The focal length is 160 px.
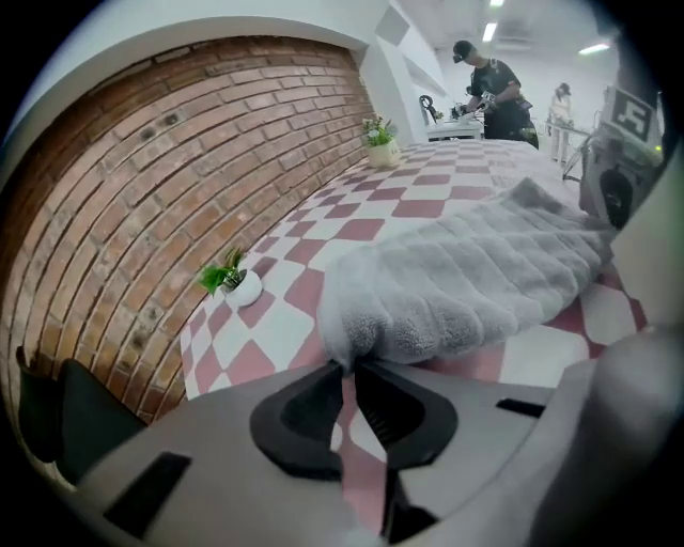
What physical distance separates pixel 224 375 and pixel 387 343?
0.231 m

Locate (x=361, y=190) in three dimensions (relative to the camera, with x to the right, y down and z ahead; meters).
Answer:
(0.046, -0.235, 0.408)

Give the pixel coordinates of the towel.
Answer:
(470, 279)

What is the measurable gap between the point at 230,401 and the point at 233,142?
59.3cm

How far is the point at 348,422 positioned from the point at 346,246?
0.742 feet

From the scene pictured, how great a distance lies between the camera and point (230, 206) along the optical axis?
0.381 metres

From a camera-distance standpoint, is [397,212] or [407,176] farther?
[407,176]

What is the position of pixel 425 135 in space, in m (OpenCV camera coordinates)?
(0.660, -1.156, 0.976)

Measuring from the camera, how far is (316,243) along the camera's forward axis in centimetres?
30.1

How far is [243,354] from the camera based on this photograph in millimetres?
188

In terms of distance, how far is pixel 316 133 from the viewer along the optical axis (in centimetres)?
52.7

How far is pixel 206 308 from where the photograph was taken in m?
0.326

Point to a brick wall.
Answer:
(160, 181)

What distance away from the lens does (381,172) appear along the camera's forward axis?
1.537 ft

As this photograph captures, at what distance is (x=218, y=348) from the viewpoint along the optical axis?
0.214m

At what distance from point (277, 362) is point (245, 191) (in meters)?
0.480

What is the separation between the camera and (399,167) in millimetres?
448

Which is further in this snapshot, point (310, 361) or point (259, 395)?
point (310, 361)

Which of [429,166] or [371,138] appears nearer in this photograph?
[429,166]
